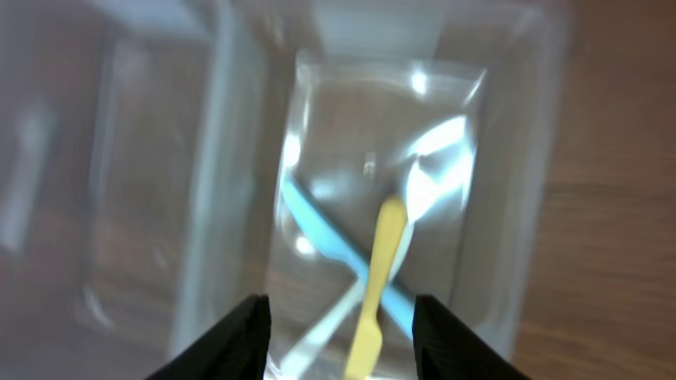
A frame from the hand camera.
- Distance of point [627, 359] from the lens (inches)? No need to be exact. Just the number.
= 10
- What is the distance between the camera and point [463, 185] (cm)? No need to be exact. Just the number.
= 28
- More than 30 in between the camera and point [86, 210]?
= no
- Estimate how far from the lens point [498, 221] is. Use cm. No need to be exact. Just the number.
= 27
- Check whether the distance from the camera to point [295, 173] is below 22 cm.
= no
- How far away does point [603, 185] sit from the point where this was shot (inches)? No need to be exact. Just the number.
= 10
